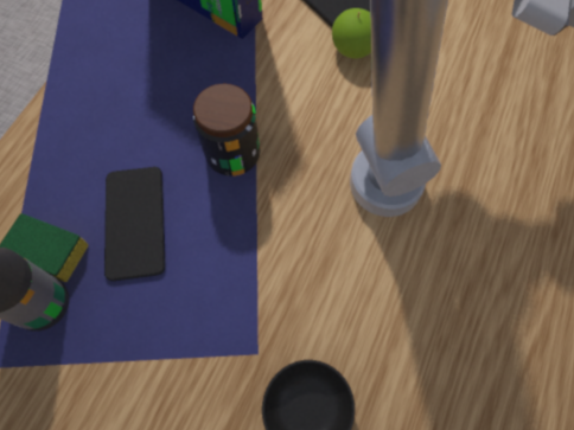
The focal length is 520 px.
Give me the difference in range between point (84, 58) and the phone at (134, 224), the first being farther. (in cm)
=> roughly 11.8 cm
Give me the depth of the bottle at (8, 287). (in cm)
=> roughly 55.8 cm
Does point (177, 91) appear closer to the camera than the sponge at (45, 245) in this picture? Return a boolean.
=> false
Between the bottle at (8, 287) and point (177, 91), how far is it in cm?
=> roughly 37.9 cm
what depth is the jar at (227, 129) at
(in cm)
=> roughly 64.0 cm
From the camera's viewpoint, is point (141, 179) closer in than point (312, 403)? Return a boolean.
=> false
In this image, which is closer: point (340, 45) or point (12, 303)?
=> point (12, 303)
